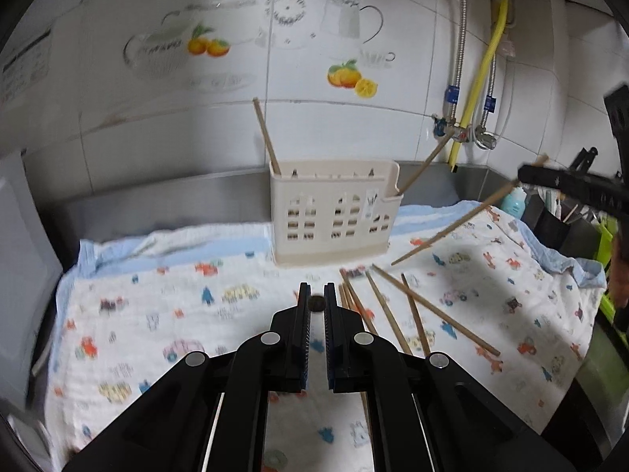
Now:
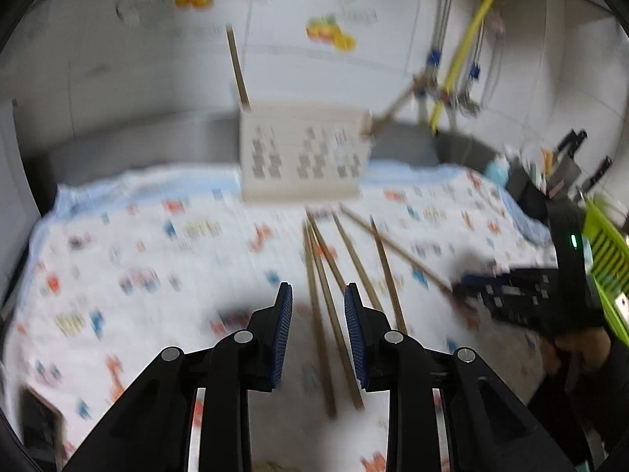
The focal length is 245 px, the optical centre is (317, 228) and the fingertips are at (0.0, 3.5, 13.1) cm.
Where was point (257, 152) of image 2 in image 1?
[289, 215]
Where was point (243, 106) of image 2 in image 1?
[273, 169]
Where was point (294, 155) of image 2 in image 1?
[326, 215]
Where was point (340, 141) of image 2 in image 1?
[370, 197]
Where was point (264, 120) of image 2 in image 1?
[295, 184]
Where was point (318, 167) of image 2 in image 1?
[350, 225]
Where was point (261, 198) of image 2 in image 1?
[295, 260]
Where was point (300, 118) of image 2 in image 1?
[330, 179]
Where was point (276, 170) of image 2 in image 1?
[308, 230]
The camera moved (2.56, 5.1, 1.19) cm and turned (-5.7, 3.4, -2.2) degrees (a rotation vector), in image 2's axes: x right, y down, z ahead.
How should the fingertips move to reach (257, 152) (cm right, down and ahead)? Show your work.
Same point in image 1: (289, 215)
Lens distortion: too large to triangulate
Estimated depth: about 30.2 cm
Right of the camera: about -7.9 cm
Down from the camera: about -9.9 cm
From the fingertips = (right, down, depth) - fingertips = (-7.9, -9.9, 30.2) - (0.0, 3.5, 13.1) = (-7.9, -13.4, 17.1) cm
Between the fingers? no
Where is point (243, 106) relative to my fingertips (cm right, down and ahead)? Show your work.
Same point in image 1: (273, 169)
Lens distortion: too large to triangulate
Estimated depth: about 25.9 cm
Right of the camera: about -9.0 cm
Down from the camera: about -14.7 cm
From the fingertips = (right, down, depth) - fingertips = (-9.0, -14.7, 25.9) - (0.0, 3.5, 13.1) = (-9.0, -18.2, 12.8) cm
Between the fingers? no
